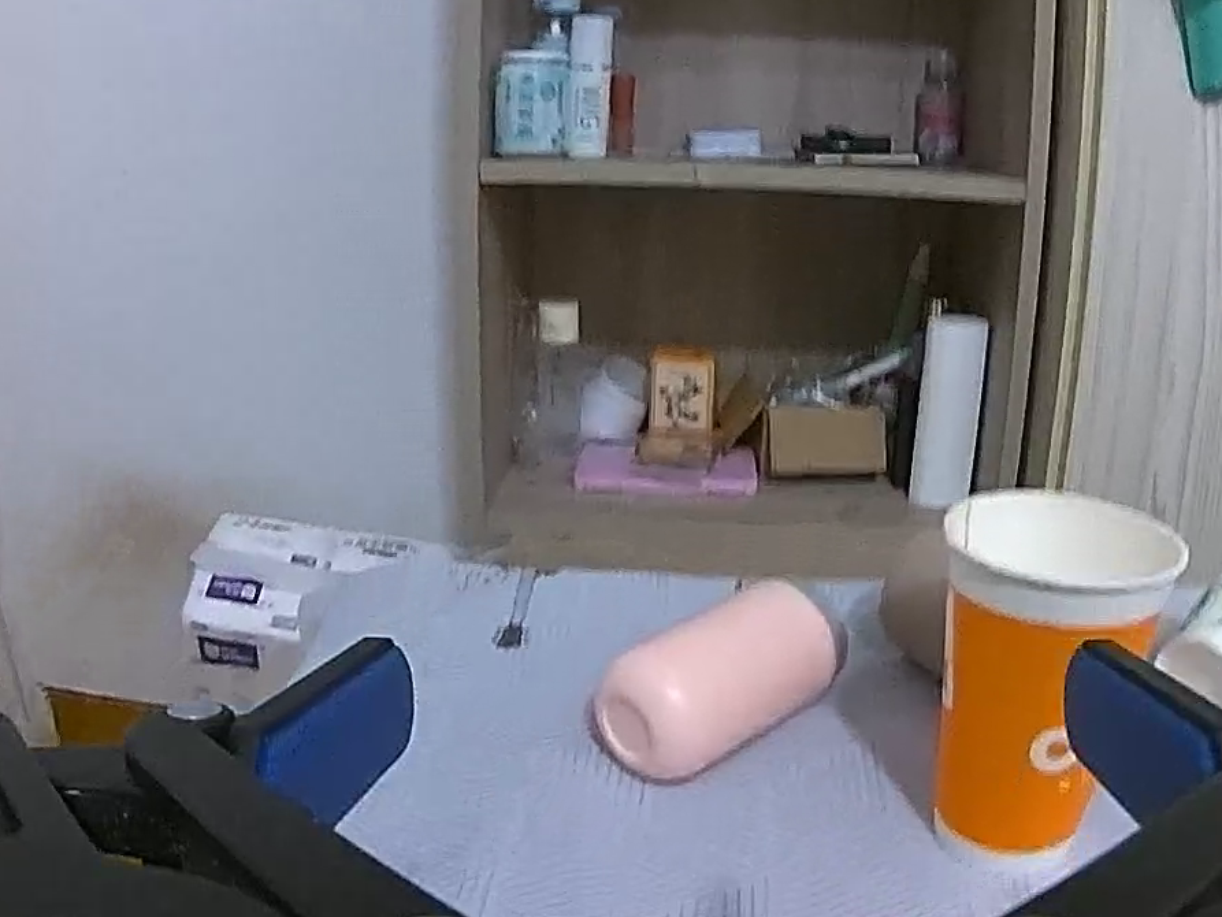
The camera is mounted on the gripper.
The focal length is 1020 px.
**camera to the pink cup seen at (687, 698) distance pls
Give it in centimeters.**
40.3 centimeters

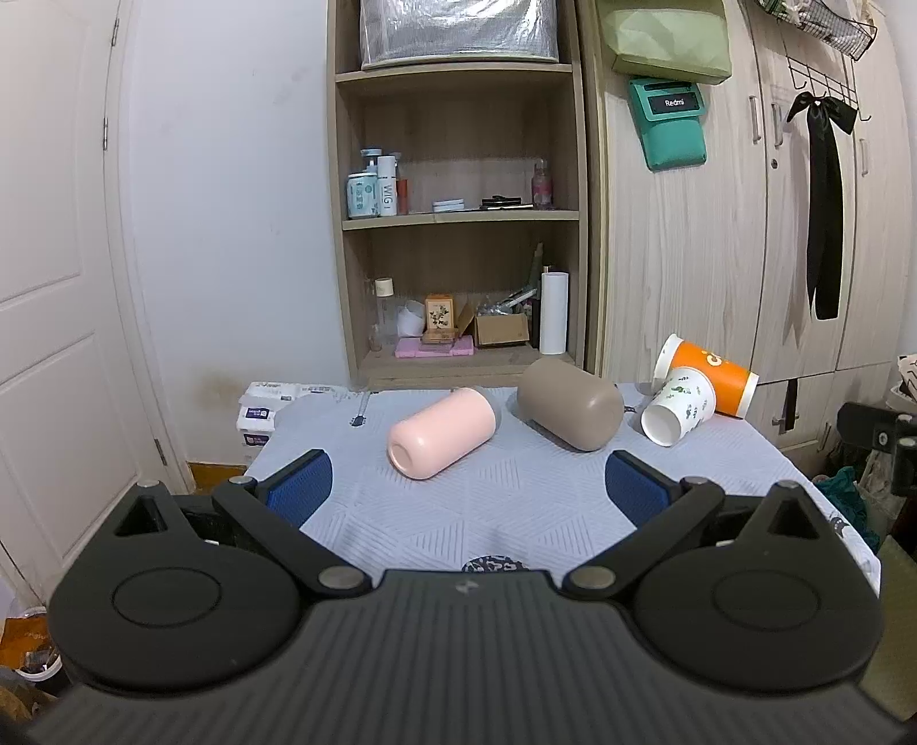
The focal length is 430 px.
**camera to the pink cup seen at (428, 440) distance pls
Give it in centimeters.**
38.6 centimeters

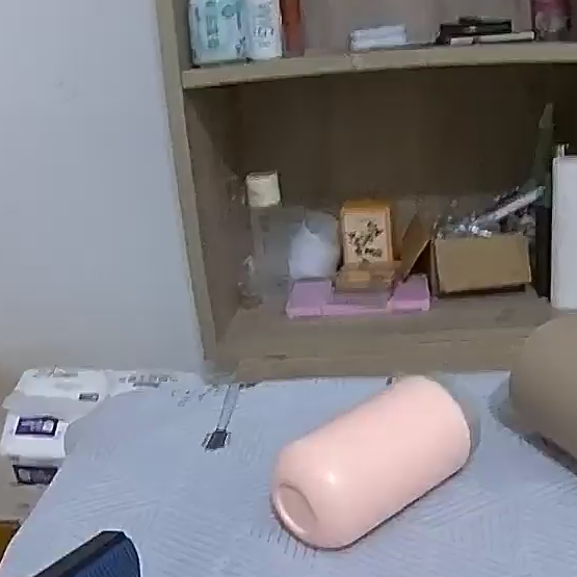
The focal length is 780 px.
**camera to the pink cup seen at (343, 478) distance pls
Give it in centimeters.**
38.1 centimeters

